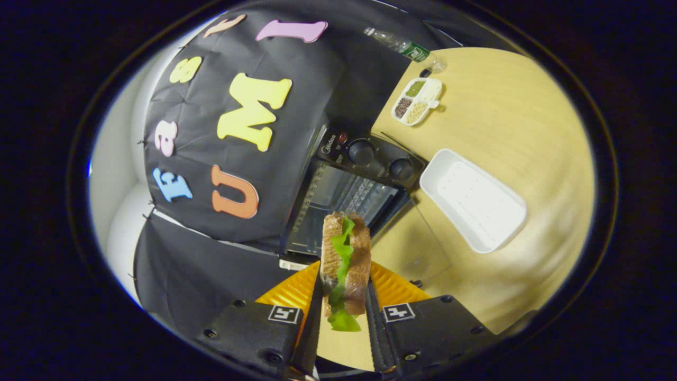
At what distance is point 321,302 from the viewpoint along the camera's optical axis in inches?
3.53

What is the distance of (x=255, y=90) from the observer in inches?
19.34

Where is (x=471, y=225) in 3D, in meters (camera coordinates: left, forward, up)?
(-0.165, 0.163, -0.044)

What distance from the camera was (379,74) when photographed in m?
0.48

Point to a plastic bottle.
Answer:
(404,47)

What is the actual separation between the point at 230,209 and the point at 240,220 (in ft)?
0.35

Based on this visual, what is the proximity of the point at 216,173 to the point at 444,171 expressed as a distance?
0.91 m

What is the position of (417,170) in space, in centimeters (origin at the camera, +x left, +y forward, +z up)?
(-12.6, 25.4, 4.5)

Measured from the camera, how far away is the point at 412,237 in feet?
0.88

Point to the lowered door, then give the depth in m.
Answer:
(412,246), 0.260 m

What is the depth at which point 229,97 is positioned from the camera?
487 mm

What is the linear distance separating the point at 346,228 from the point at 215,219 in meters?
1.10

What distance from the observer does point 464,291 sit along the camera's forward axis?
137 mm

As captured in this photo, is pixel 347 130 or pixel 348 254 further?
pixel 347 130

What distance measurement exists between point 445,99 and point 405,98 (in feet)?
0.46

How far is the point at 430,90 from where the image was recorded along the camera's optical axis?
0.934 ft

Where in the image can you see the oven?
(348, 196)

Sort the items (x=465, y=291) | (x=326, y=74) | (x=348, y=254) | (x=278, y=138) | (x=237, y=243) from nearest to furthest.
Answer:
(x=348, y=254) → (x=465, y=291) → (x=326, y=74) → (x=278, y=138) → (x=237, y=243)

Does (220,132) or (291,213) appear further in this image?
(220,132)

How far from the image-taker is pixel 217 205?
800 mm

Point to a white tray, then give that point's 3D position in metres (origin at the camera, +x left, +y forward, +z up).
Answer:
[473,198], at (-0.170, 0.169, -0.006)
